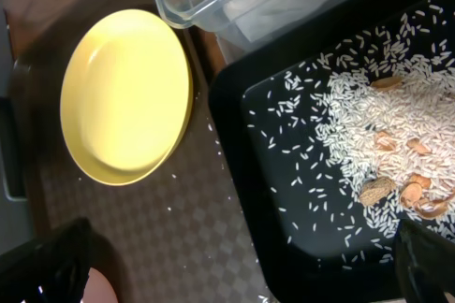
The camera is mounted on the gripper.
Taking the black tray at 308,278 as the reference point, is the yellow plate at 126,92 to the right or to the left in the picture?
Left.
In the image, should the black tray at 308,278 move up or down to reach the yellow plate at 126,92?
Up.
